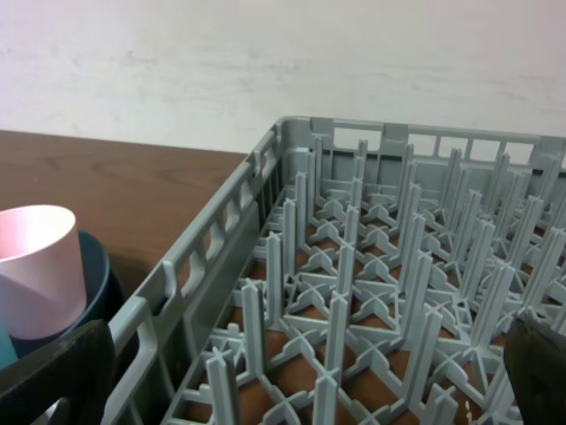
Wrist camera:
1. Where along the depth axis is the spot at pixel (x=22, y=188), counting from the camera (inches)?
21.4 inches
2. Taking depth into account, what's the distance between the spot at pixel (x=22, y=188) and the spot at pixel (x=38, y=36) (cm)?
27.1 centimetres
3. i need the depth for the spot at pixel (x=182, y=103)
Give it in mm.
631 millimetres
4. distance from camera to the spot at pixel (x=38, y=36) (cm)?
63.8 centimetres
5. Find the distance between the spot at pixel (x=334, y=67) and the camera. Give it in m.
0.548 metres
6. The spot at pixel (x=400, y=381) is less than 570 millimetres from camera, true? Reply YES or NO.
YES
